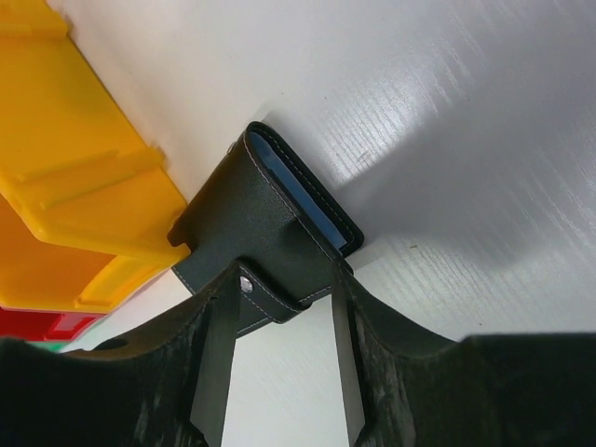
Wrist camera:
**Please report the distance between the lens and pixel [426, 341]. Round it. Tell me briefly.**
0.07 metres, roughly.

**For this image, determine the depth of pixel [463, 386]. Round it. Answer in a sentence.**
I'd estimate 0.04 metres.

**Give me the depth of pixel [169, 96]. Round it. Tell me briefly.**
0.19 metres from the camera.

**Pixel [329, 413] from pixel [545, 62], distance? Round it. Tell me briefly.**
Approximately 0.21 metres.

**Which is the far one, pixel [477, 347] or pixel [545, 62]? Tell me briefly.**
pixel [545, 62]

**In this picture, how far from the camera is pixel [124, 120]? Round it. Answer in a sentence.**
Its depth is about 0.21 metres.

